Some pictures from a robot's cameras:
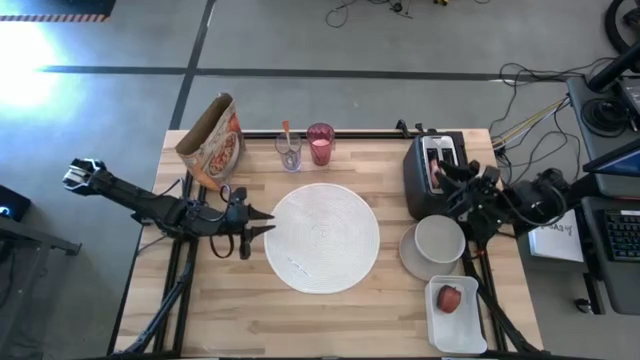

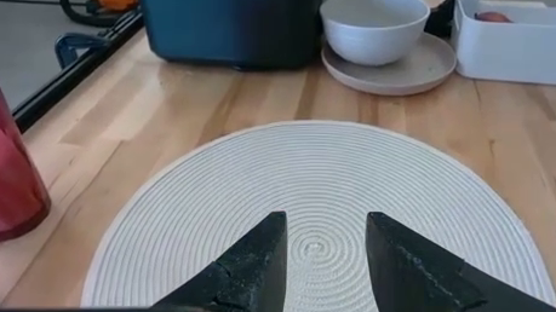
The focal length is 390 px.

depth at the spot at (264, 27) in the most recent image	51.1 centimeters
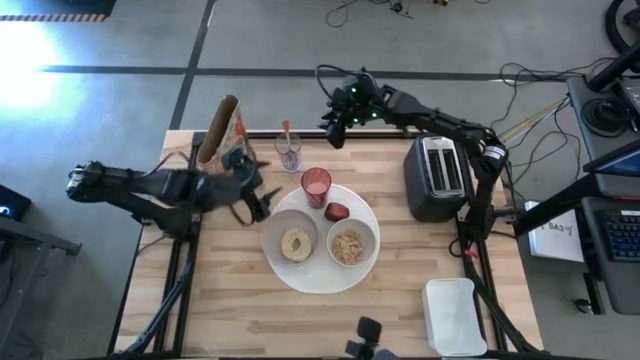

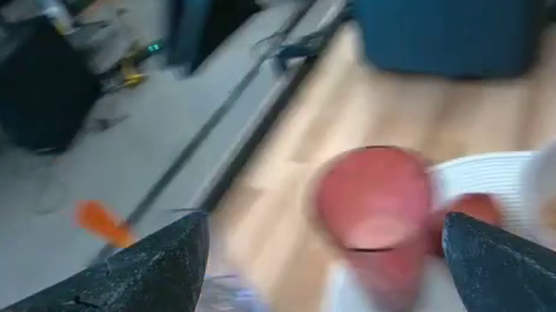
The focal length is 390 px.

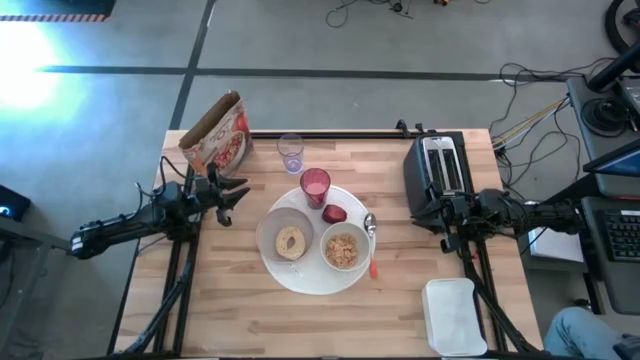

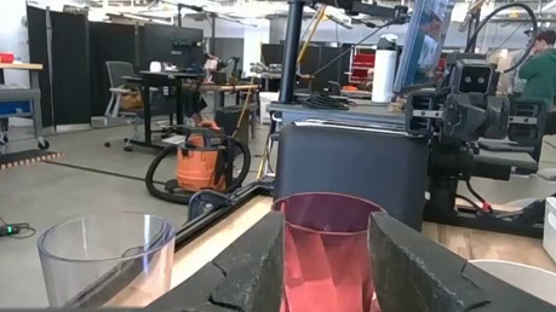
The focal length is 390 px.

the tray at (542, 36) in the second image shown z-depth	46.6 centimeters
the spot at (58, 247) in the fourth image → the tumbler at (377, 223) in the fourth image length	193.3 centimeters
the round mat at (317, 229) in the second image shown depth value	34.4 centimeters
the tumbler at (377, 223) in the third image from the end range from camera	31.7 centimeters
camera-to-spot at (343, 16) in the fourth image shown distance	72.7 centimeters
